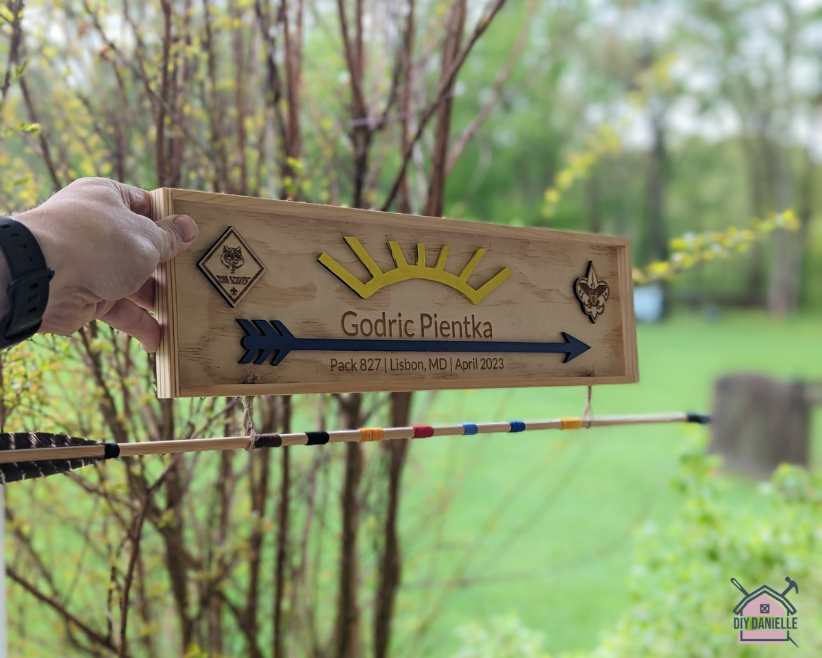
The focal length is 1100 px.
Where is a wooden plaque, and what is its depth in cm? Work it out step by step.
Position in the image: (385, 303)
Endpoints: (157, 293), (631, 310)
Apparent span = sqrt((631 - 157)^2 + (310 - 293)^2) = 474 px
Physical span: about 38.4 cm
Depth = focal length * physical span / apparent span = 1100 * 38.4 / 474 = 89.1 cm
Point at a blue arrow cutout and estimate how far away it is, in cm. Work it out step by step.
Position in the image: (286, 341)
Endpoints: (242, 341), (589, 349)
Apparent span = sqrt((589 - 242)^2 + (349 - 341)^2) = 347 px
Physical span: about 27.1 cm
Depth = focal length * physical span / apparent span = 1100 * 27.1 / 347 = 85.9 cm
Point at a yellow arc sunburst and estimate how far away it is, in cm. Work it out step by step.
Position in the image: (412, 271)
Endpoints: (317, 260), (506, 278)
Apparent span = sqrt((506 - 317)^2 + (278 - 260)^2) = 190 px
Physical span: about 15.6 cm
Depth = focal length * physical span / apparent span = 1100 * 15.6 / 190 = 90.3 cm
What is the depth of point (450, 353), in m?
0.927
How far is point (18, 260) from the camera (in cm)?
73.9
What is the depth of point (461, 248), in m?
0.939
